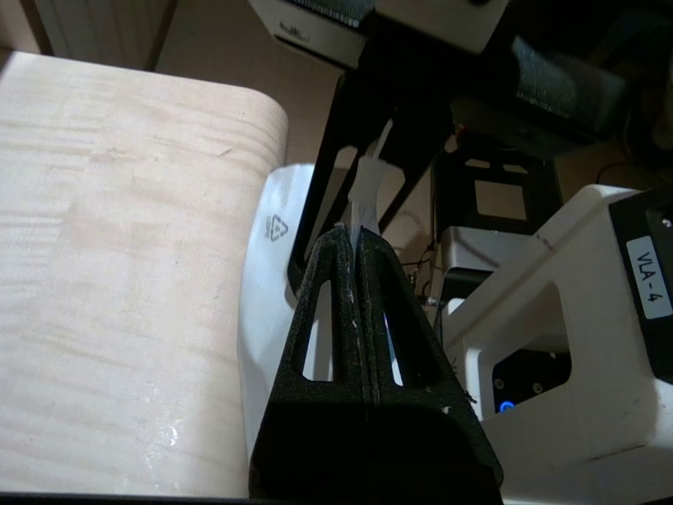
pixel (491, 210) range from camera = 20.8 in
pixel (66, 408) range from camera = 8.7 in
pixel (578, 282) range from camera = 10.0 in
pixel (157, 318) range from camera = 10.0 in
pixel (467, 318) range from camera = 16.0 in
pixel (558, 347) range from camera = 17.7 in
